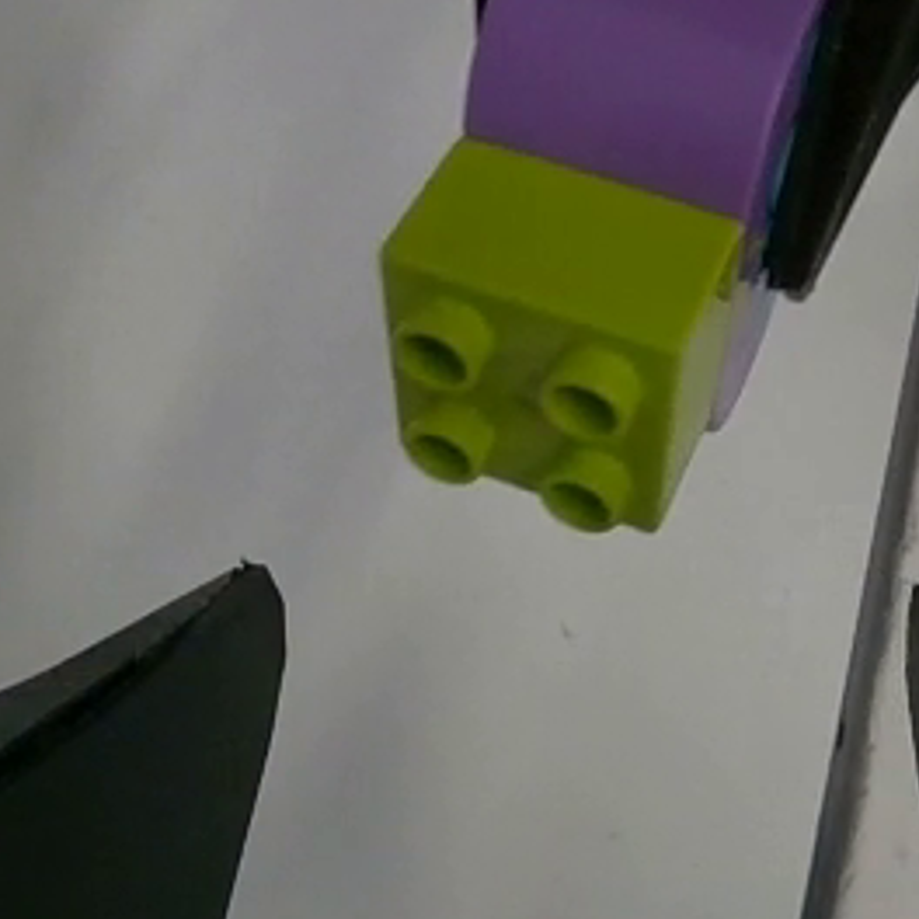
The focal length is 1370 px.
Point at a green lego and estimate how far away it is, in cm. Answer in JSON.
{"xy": [558, 297], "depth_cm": 12.7}
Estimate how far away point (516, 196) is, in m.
0.135
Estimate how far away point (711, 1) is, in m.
0.134
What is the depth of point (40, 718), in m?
0.101
